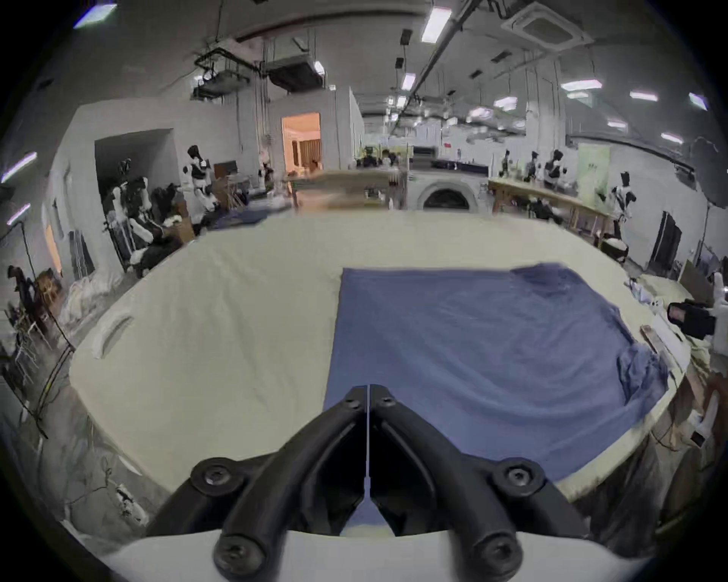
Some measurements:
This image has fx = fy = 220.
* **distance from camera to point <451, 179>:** 1.23 meters
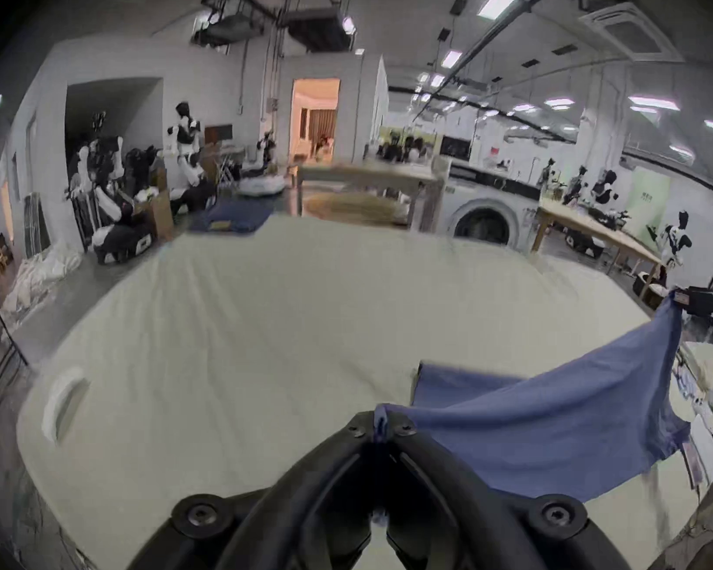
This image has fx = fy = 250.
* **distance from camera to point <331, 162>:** 1.47 meters
